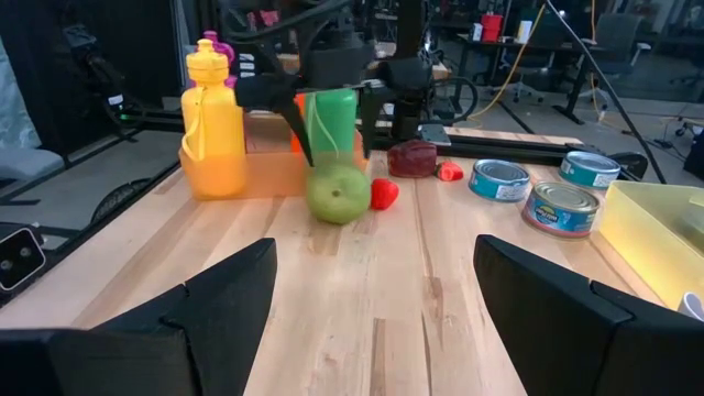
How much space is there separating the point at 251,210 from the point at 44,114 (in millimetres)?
2621

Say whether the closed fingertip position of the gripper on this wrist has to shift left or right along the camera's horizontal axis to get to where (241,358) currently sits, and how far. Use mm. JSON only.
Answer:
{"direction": "left", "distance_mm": 35}

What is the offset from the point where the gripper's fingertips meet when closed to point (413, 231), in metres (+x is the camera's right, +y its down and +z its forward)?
(0.066, 0.027, 0.334)

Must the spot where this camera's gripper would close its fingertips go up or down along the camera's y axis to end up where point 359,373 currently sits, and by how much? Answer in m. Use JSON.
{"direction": "down", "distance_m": 0.117}

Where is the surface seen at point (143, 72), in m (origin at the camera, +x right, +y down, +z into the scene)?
(-1.812, -1.070, 3.107)

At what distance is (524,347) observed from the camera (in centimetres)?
8.3

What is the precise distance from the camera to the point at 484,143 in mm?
702

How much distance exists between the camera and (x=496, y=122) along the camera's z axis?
3.470 m

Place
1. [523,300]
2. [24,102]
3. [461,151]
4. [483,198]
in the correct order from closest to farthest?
[523,300] < [483,198] < [461,151] < [24,102]

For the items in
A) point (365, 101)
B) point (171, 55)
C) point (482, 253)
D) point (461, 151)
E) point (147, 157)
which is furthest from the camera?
point (171, 55)

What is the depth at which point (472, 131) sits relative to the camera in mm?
770

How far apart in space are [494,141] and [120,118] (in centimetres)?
75.3

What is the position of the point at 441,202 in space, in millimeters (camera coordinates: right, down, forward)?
(130, 12, 513)

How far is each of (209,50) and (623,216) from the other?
52.6 centimetres

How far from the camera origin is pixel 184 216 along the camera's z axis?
44.3 cm

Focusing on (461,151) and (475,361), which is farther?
(461,151)

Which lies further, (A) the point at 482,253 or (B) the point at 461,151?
(B) the point at 461,151

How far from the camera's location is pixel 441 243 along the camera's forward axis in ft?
1.395

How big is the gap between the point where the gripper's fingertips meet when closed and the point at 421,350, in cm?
21.8

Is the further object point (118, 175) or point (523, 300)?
point (118, 175)

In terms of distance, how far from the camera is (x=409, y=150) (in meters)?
0.559

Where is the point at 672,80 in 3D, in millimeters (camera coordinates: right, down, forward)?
(3758, -1322, 4130)

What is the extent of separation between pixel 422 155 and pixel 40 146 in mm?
2726

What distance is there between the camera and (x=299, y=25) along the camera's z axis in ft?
0.973

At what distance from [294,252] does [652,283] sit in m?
0.380

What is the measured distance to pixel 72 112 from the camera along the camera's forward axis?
2.455m

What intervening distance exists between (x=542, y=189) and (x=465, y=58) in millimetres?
3830
